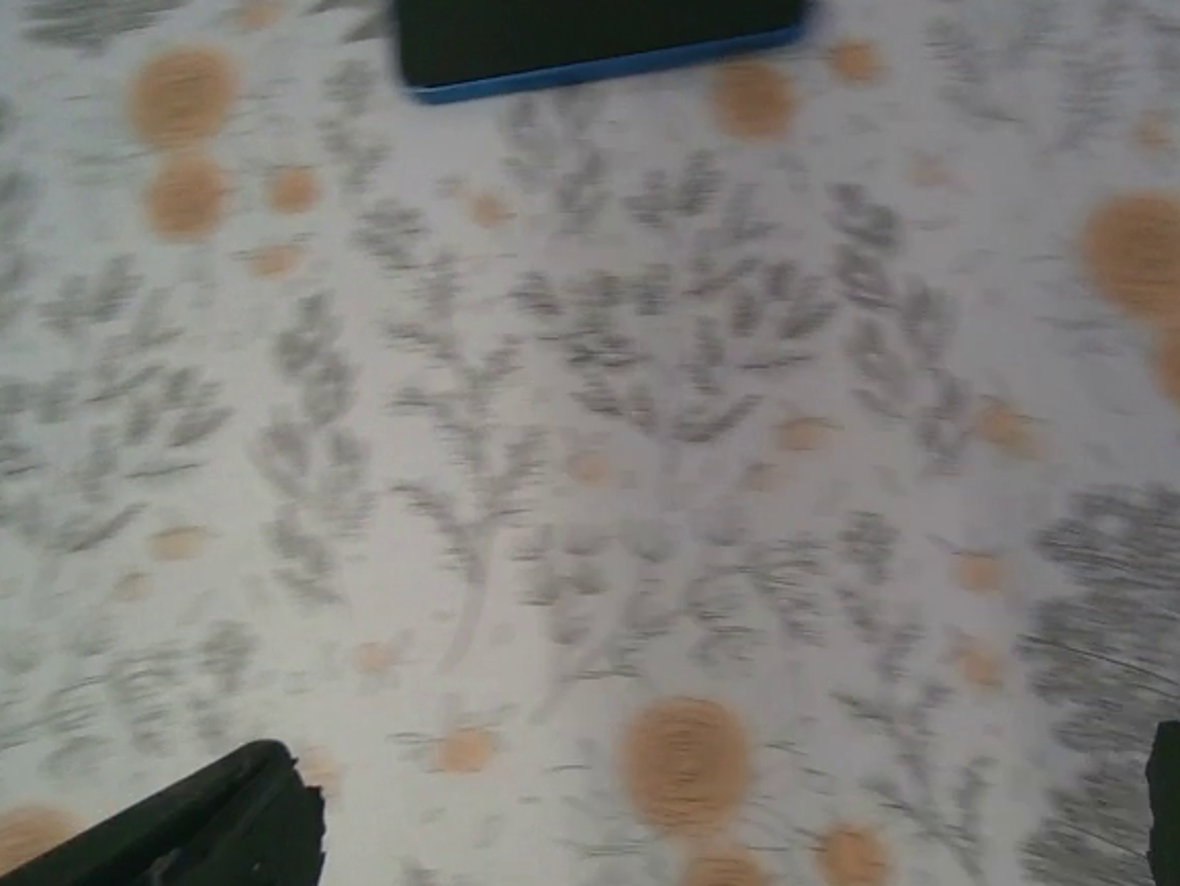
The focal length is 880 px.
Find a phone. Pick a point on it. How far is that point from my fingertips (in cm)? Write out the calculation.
Where the fingertips would meet: at (735, 785), depth ≈ 9.5 cm
Phone: at (500, 33), depth ≈ 30.5 cm
Ahead = object depth - fingertip depth = 30.5 - 9.5 = 21.0 cm
Right of the fingertips ≈ -7.8 cm
Down from the fingertips ≈ -18.7 cm
Straight-line distance = sqrt(ahead^2 + right^2 + down^2) = sqrt(21.0^2 + (-7.8)^2 + (-18.7)^2) = 29.2 cm
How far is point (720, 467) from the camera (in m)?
0.28
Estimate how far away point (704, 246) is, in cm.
29.3
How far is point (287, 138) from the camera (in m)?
0.31
